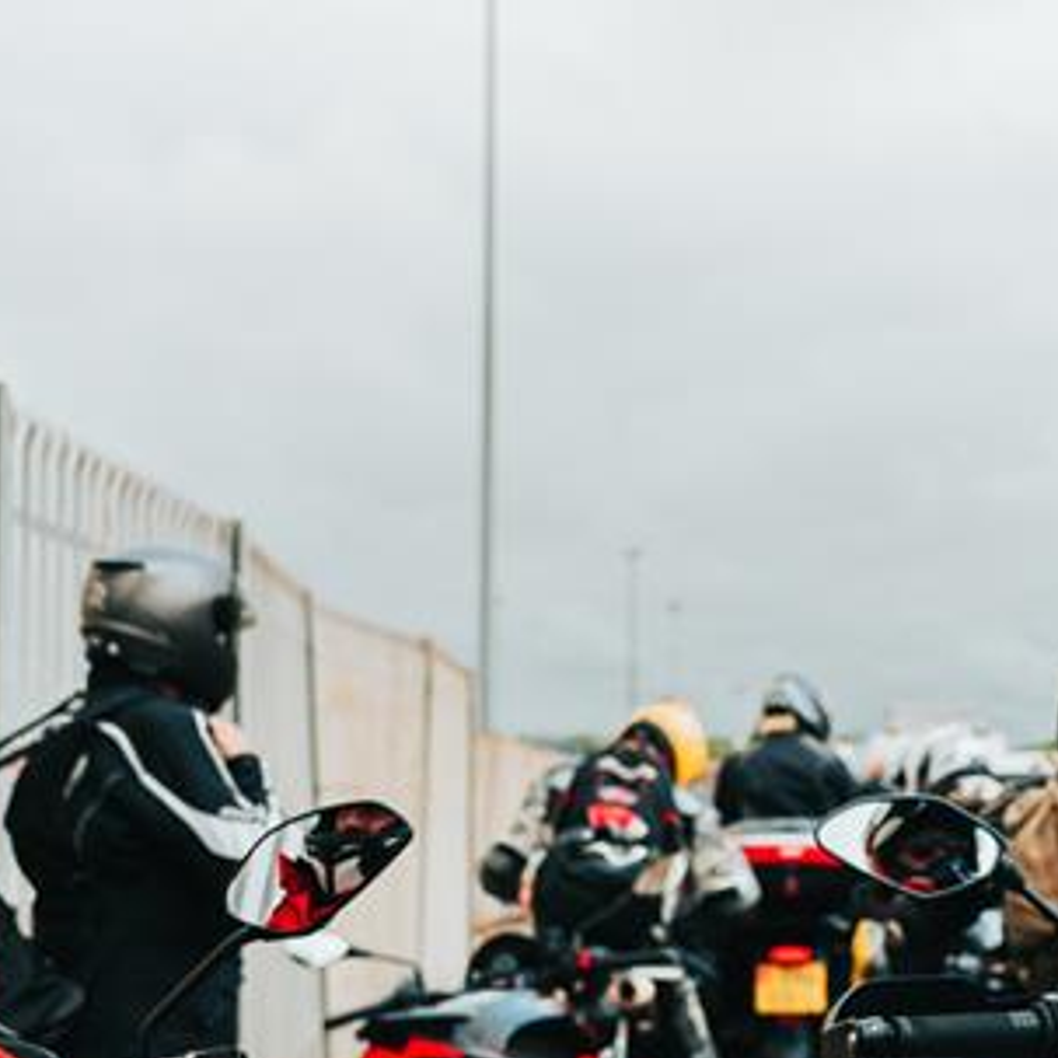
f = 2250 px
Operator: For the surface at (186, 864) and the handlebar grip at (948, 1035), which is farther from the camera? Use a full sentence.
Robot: Of the surface at (186, 864) and the handlebar grip at (948, 1035), the more distant from the viewpoint is the surface at (186, 864).
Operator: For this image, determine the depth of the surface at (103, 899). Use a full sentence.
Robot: From where the picture was taken, the surface at (103, 899) is about 333 cm away.
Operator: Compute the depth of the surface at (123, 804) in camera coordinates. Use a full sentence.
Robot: The estimated depth of the surface at (123, 804) from the camera is 327 cm.
